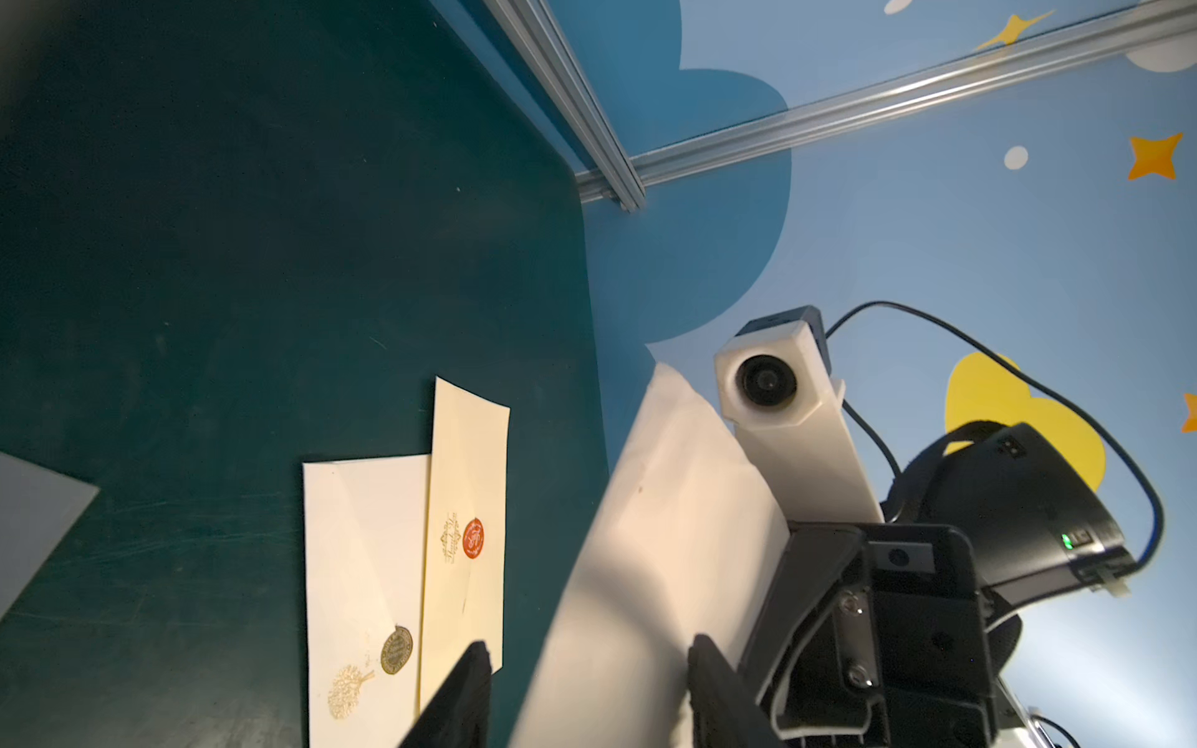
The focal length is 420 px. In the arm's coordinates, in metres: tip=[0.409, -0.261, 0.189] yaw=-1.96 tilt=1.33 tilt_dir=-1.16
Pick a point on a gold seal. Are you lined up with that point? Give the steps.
Gold seal: pixel (396, 647)
Spot straight below the gripper: (591, 639)
Error right in the picture ≈ 0.133 m, ignoring height (the point only appears left of the landing spot because of the viewpoint)
Error up in the picture ≈ -0.039 m
Picture right, in the arm's axes = (cos(yaw), sin(yaw)) = (cos(-1.96), sin(-1.96)) = (-0.379, -0.925)
Picture up, in the arm's axes = (-sin(yaw), cos(yaw)) = (0.925, -0.379)
Move = error right × picture right + error up × picture up = 0.133 × (-0.379, -0.925) + (-0.039) × (0.925, -0.379) = (-0.086, -0.108) m
Goal = tip + move = (0.409, -0.261) + (-0.086, -0.108) = (0.323, -0.369) m
Distance to move = √((-0.086)² + (-0.108)²) = 0.138 m
Lined up (within 0.02 m)? 0.138 ≥ 0.02, so no
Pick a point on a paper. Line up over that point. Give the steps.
Paper: pixel (363, 497)
Spot straight below the gripper: (591, 639)
Error right in the picture ≈ 0.090 m, ignoring height (the point only appears left of the landing spot because of the viewpoint)
Error up in the picture ≈ 0.043 m
Picture right, in the arm's axes = (cos(yaw), sin(yaw)) = (cos(-1.96), sin(-1.96)) = (-0.379, -0.925)
Picture up, in the arm's axes = (-sin(yaw), cos(yaw)) = (0.925, -0.379)
Move = error right × picture right + error up × picture up = 0.090 × (-0.379, -0.925) + 0.043 × (0.925, -0.379) = (0.006, -0.100) m
Goal = tip + move = (0.409, -0.261) + (0.006, -0.100) = (0.415, -0.361) m
Distance to move = √(0.006² + (-0.100)²) = 0.100 m
Lined up already (within 0.02 m)? 0.100 ≥ 0.02, so no
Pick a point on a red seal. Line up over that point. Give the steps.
Red seal: pixel (471, 538)
Spot straight below the gripper: (591, 639)
Error right in the picture ≈ 0.200 m, ignoring height (the point only appears left of the landing spot because of the viewpoint)
Error up in the picture ≈ 0.021 m
Picture right, in the arm's axes = (cos(yaw), sin(yaw)) = (cos(-1.96), sin(-1.96)) = (-0.379, -0.925)
Picture up, in the arm's axes = (-sin(yaw), cos(yaw)) = (0.925, -0.379)
Move = error right × picture right + error up × picture up = 0.200 × (-0.379, -0.925) + 0.021 × (0.925, -0.379) = (-0.056, -0.193) m
Goal = tip + move = (0.409, -0.261) + (-0.056, -0.193) = (0.353, -0.454) m
Distance to move = √((-0.056)² + (-0.193)²) = 0.201 m
Lined up already (within 0.02 m)? 0.201 ≥ 0.02, so no
